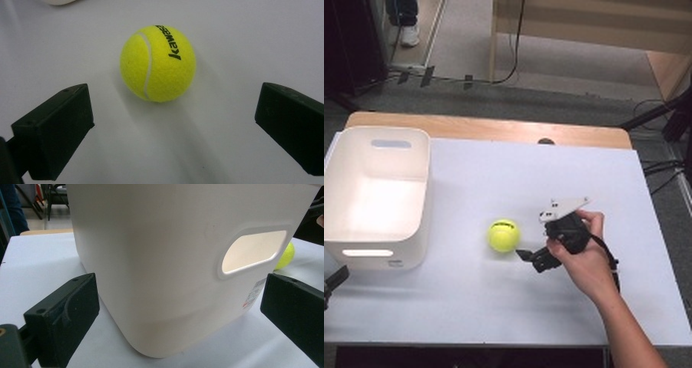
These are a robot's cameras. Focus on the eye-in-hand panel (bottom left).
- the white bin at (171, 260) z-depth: 9.2cm
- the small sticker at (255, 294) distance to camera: 18.8cm
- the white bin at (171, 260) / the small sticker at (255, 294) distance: 14.3cm
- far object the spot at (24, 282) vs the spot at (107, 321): The spot at (24, 282)
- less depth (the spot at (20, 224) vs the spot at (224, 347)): The spot at (224, 347)
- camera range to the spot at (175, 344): 14.6cm
